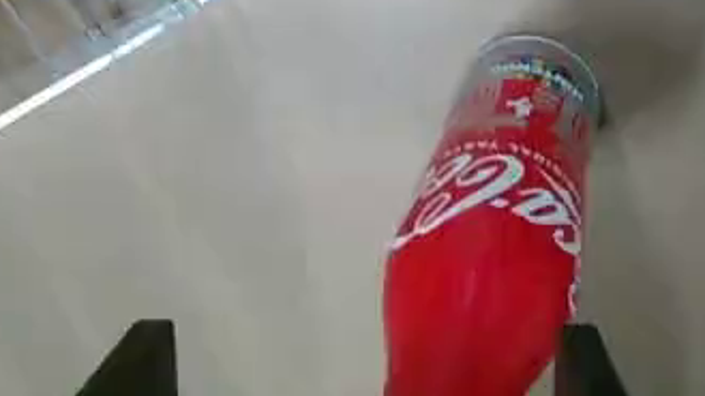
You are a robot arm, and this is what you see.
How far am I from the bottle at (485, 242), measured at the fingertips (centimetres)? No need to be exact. 6cm.
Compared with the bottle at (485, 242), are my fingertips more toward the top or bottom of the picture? Bottom.
